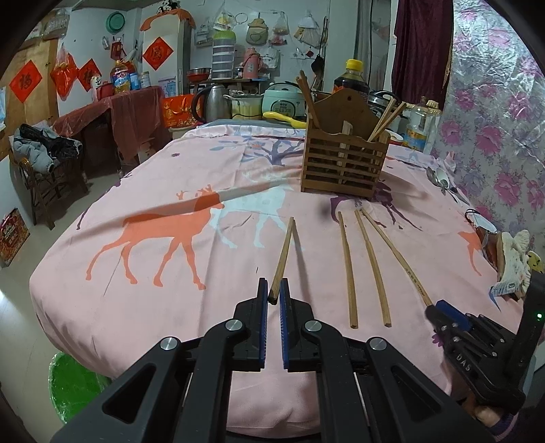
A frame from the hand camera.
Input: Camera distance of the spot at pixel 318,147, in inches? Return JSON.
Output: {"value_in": 12.8}
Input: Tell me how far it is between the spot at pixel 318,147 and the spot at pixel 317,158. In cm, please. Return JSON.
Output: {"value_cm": 2.4}
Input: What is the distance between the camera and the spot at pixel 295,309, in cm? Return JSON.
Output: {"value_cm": 9.0}
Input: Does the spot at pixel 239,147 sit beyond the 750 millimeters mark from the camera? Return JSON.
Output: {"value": false}
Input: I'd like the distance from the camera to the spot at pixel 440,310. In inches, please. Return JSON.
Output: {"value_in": 6.8}
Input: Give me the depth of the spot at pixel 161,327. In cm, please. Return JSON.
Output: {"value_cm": 16.5}
